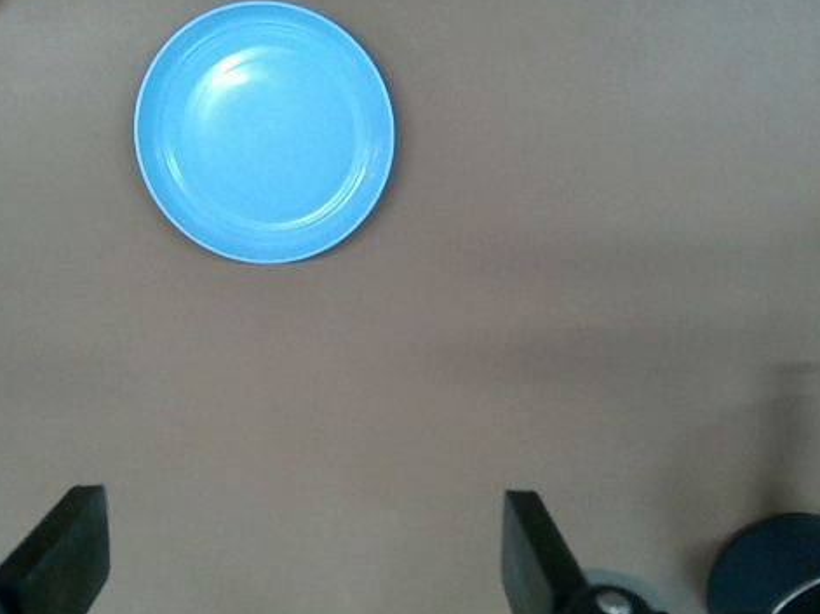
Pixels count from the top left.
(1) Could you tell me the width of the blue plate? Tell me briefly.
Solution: Around 0.202 meters, I'd say.
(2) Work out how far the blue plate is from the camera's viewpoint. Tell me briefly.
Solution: Around 0.530 meters.
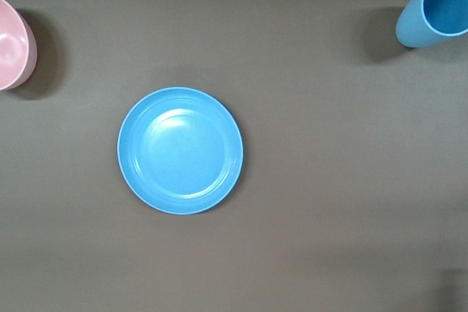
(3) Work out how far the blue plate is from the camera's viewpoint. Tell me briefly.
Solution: Around 0.539 meters.
